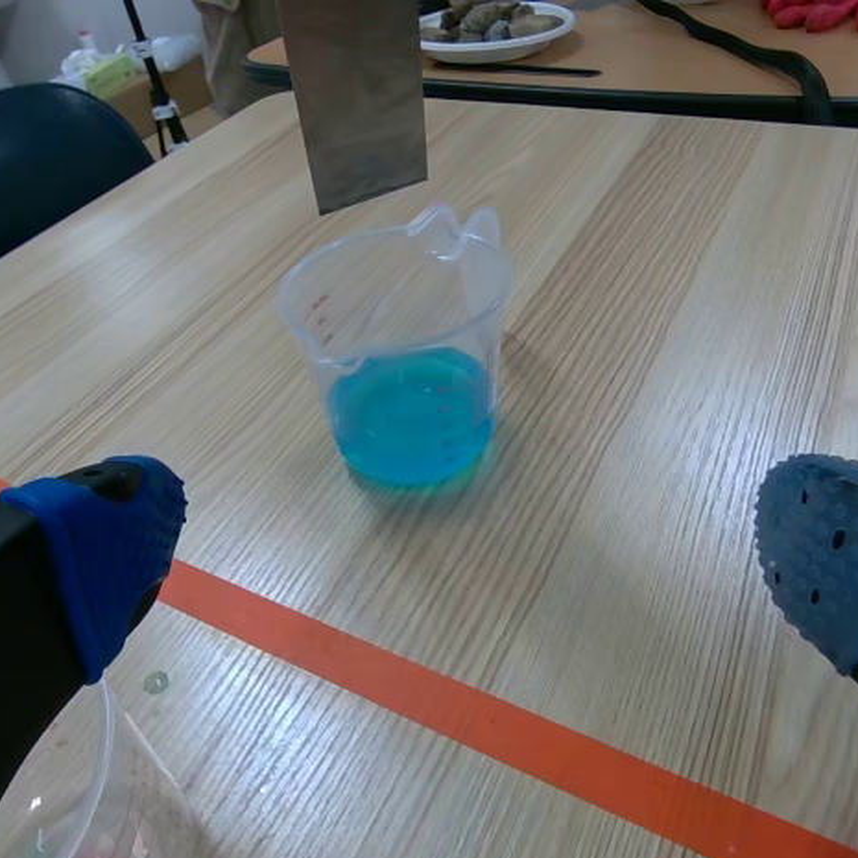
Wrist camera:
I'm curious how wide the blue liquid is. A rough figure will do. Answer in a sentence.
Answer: That'd be about 67 mm.
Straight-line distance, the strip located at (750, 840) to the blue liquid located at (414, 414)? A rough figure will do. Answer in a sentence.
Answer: The distance is about 181 mm.
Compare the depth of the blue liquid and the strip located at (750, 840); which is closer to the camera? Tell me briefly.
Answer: Looks like the strip.
